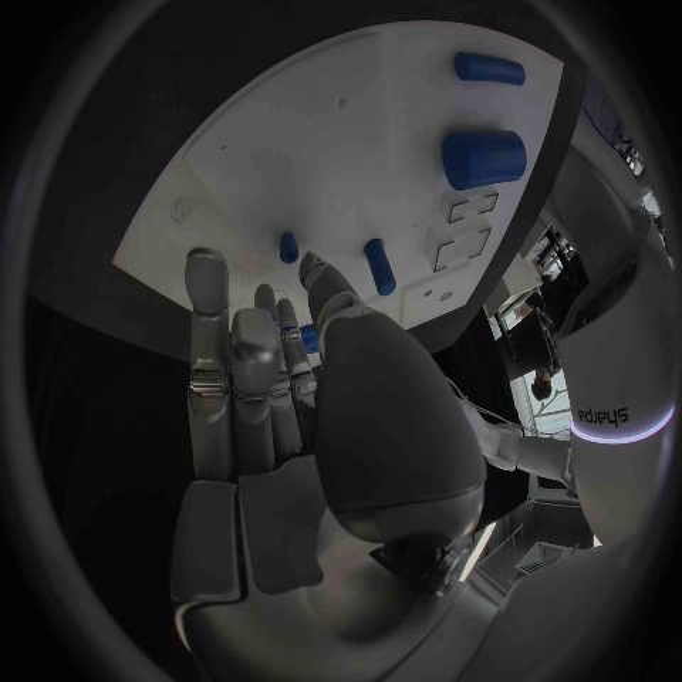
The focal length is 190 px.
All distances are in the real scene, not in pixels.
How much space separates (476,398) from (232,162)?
5.465 feet

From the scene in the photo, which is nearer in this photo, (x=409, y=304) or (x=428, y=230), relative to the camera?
(x=428, y=230)

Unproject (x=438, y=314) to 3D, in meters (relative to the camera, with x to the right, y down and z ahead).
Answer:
(0.210, -0.043, 0.360)

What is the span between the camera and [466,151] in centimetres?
7.9

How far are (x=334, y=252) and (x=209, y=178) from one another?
0.331ft

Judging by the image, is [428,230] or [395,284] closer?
[395,284]

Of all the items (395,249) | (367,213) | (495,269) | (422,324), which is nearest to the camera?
(367,213)

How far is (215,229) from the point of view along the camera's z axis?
11.3 cm

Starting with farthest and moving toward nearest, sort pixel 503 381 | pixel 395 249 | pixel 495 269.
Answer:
1. pixel 503 381
2. pixel 495 269
3. pixel 395 249

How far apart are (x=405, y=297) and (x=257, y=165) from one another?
22.8 cm

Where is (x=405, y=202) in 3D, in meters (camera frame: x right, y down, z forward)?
(0.057, -0.091, 0.136)

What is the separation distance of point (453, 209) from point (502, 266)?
24.5cm

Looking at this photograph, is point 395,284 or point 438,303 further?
point 438,303

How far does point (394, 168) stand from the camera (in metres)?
0.10

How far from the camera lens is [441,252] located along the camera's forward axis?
16.7 centimetres

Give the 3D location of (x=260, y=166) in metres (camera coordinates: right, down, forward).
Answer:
(-0.040, -0.074, 0.081)

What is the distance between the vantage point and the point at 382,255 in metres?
0.14

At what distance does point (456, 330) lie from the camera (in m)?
0.53

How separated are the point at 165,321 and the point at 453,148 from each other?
297mm

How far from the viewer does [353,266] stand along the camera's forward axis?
0.17 m

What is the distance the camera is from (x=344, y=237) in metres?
0.14

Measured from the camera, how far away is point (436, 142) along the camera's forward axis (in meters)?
0.10

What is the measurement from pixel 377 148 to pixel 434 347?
63.6cm
